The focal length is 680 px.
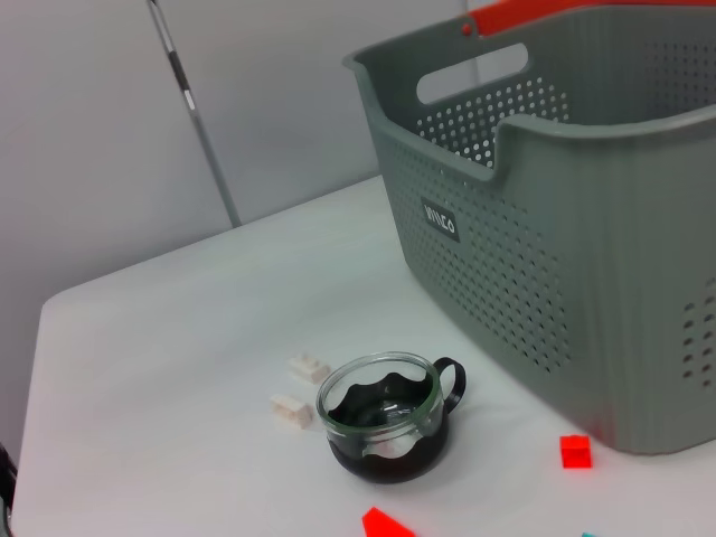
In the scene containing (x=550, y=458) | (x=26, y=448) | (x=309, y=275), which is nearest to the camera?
(x=550, y=458)

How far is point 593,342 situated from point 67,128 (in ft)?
2.091

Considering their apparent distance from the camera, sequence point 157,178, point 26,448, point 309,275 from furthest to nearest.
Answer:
point 157,178 > point 309,275 > point 26,448

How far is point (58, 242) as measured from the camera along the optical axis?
2.652 feet

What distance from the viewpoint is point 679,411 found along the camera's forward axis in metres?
0.357

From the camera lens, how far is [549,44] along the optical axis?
2.073 feet

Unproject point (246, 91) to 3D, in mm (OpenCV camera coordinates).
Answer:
(-140, -213, 805)

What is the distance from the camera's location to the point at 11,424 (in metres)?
0.886

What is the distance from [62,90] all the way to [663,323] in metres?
0.665

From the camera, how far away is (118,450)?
0.514m

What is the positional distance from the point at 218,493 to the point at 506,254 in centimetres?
24.1

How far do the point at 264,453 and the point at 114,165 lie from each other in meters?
0.463

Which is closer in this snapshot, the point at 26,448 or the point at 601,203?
the point at 601,203

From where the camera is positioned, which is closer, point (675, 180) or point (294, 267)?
point (675, 180)

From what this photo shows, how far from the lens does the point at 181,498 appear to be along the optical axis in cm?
45.0

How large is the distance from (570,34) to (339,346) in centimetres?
35.6

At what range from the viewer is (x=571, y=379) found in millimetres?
386

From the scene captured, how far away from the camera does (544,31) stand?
0.627m

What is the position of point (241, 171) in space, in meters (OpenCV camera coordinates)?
(-0.154, -0.124, 0.842)

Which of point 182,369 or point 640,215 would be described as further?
point 182,369

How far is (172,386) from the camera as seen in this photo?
1.883 ft

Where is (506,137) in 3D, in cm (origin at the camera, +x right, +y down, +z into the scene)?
(6.9, -6.6, 33.2)

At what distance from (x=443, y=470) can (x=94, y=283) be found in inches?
21.82
